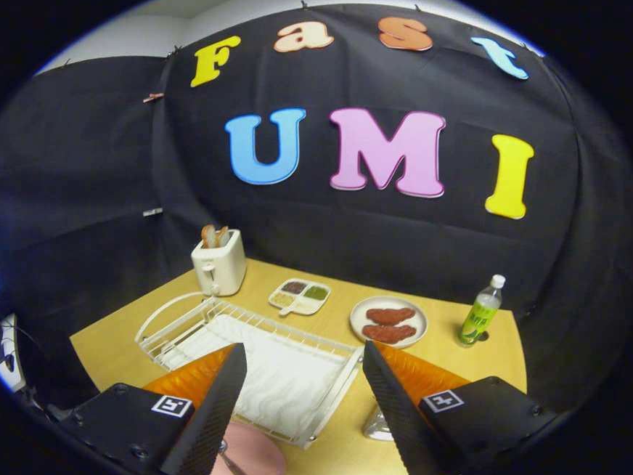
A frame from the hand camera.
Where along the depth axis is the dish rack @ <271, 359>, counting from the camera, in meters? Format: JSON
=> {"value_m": 0.425}
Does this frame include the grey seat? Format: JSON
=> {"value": false}
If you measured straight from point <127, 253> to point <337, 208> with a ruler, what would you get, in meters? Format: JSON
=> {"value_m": 0.980}
